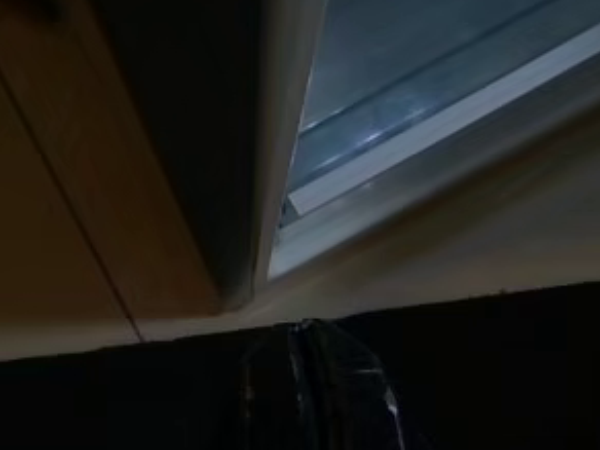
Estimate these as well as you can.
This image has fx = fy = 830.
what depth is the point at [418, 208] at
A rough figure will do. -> Roughly 70 cm
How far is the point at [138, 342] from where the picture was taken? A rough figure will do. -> Roughly 68 cm
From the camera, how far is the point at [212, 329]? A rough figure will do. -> Roughly 68 cm
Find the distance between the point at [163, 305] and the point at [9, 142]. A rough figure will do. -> Roughly 20 cm
